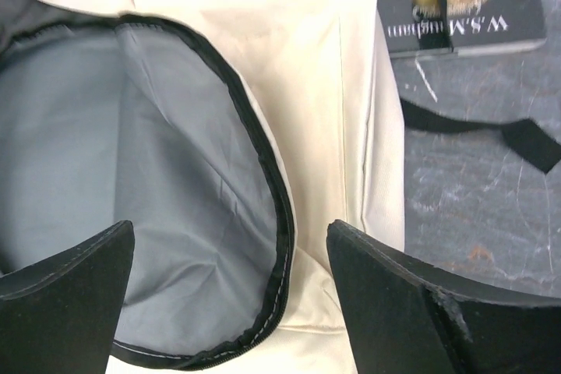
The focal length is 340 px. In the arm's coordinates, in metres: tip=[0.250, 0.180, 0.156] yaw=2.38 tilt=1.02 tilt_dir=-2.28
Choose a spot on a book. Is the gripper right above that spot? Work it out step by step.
Book: pixel (491, 26)
Going straight down, the gripper lands at: (241, 228)
Gap right in the image ~ 0.206 m
Gap up in the image ~ 0.165 m
Image right, in the arm's axes = (cos(yaw), sin(yaw)) = (cos(2.38), sin(2.38)) = (-0.724, 0.690)
Image up, in the arm's axes = (-sin(yaw), cos(yaw)) = (-0.690, -0.724)
Move = gap right * image right + gap up * image up = 0.206 * (-0.724, 0.690) + 0.165 * (-0.690, -0.724) = (-0.263, 0.023) m
Target = tip + move = (0.250, 0.180) + (-0.263, 0.023) = (-0.013, 0.203) m
Length of the move = sqrt((-0.263)**2 + 0.023**2) = 0.264 m
Lined up (within 0.02 m)? 0.264 >= 0.02, so no
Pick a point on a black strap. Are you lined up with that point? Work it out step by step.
Black strap: pixel (530, 142)
Going straight down, the gripper lands at: (241, 228)
Gap right in the image ~ 0.241 m
Gap up in the image ~ 0.071 m
Image right, in the arm's axes = (cos(yaw), sin(yaw)) = (cos(2.38), sin(2.38)) = (-0.724, 0.690)
Image up, in the arm's axes = (-sin(yaw), cos(yaw)) = (-0.690, -0.724)
Move = gap right * image right + gap up * image up = 0.241 * (-0.724, 0.690) + 0.071 * (-0.690, -0.724) = (-0.223, 0.115) m
Target = tip + move = (0.250, 0.180) + (-0.223, 0.115) = (0.027, 0.295) m
Length of the move = sqrt((-0.223)**2 + 0.115**2) = 0.251 m
Lined up (within 0.02 m)? 0.251 >= 0.02, so no
